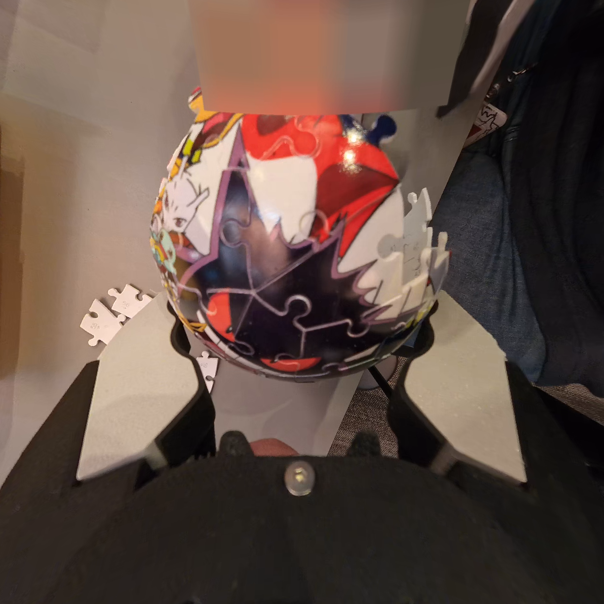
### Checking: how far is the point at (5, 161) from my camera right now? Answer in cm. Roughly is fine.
It's about 16 centimetres away.

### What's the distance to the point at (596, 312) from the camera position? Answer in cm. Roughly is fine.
It's roughly 19 centimetres from the lens.

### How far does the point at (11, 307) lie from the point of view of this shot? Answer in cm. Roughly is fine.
Depth: 18 centimetres.

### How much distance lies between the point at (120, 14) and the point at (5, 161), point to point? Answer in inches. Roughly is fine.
About 5 inches, straight-line.

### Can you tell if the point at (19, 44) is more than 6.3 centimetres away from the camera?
Yes.

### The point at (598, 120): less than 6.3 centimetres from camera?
No.

